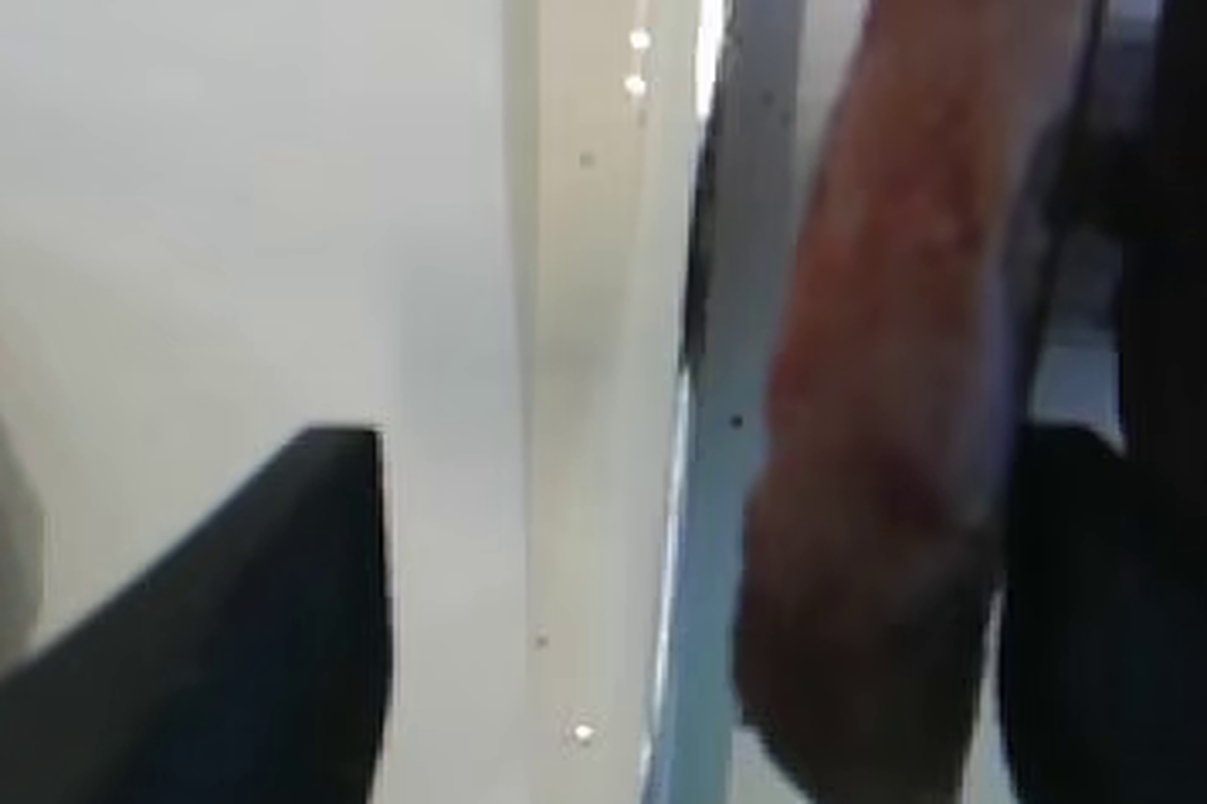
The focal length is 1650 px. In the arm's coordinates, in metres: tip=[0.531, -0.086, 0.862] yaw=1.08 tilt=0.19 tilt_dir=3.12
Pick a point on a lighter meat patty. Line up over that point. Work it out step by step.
Lighter meat patty: at (910, 452)
Where the gripper would land: (745, 270)
Error right in the image ≈ 0.015 m
Error up in the image ≈ 0.014 m, ignoring height (the point only appears below the landing spot because of the viewpoint)
Image right, in the arm's axes = (cos(yaw), sin(yaw)) = (cos(1.08), sin(1.08)) = (0.471, 0.882)
Image up, in the arm's axes = (-sin(yaw), cos(yaw)) = (-0.882, 0.471)
Move = error right × image right + error up × image up = 0.015 × (0.471, 0.882) + 0.014 × (-0.882, 0.471) = (-0.005, 0.020) m
Goal = tip + move = (0.531, -0.086) + (-0.005, 0.020) = (0.526, -0.066) m
Distance to move = √((-0.005)² + 0.020²) = 0.021 m
Lined up already (within 0.02 m)? 0.021 ≥ 0.02, so no
